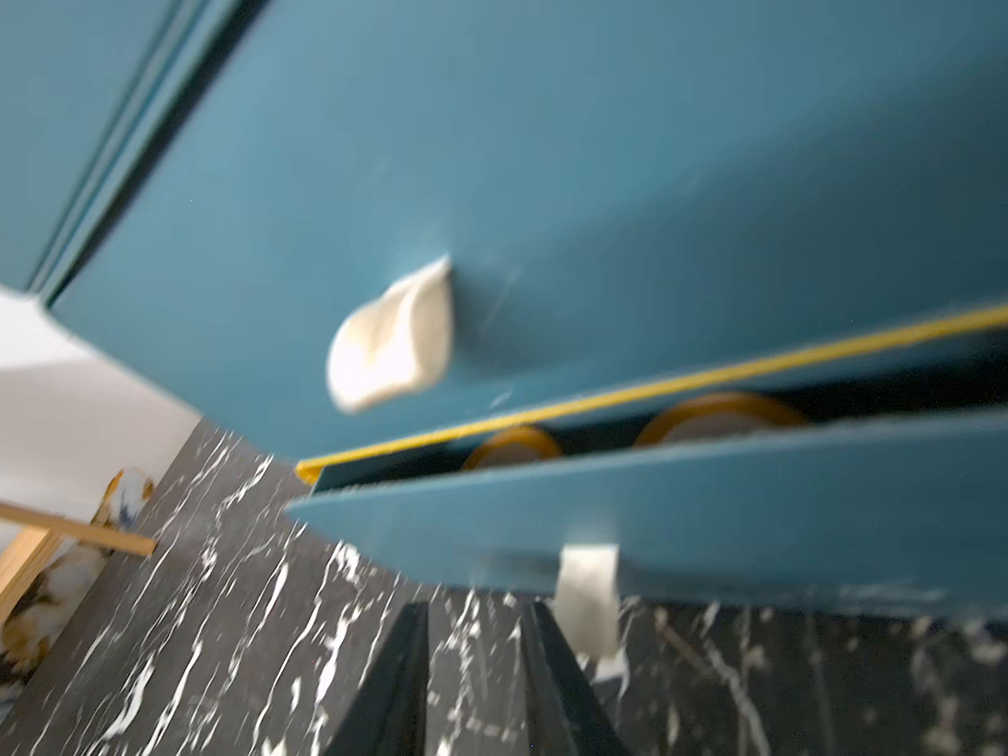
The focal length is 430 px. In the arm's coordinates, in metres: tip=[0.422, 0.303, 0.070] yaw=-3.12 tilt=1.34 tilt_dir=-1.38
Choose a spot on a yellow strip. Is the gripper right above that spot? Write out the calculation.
Yellow strip: at (854, 345)
Where the gripper would land: (584, 688)
Error right in the picture ≈ 0.080 m
Error up in the picture ≈ 0.011 m
Picture right, in the arm's axes = (cos(yaw), sin(yaw)) = (cos(-3.12), sin(-3.12)) = (-1.000, -0.022)
Picture up, in the arm's axes = (-sin(yaw), cos(yaw)) = (0.022, -1.000)
Move = error right × picture right + error up × picture up = 0.080 × (-1.000, -0.022) + 0.011 × (0.022, -1.000) = (-0.080, -0.013) m
New position = tip + move = (0.422, 0.303) + (-0.080, -0.013) = (0.342, 0.290) m
Length of the move = √((-0.080)² + (-0.013)²) = 0.081 m
Lined up (within 0.02 m)? 0.081 ≥ 0.02, so no
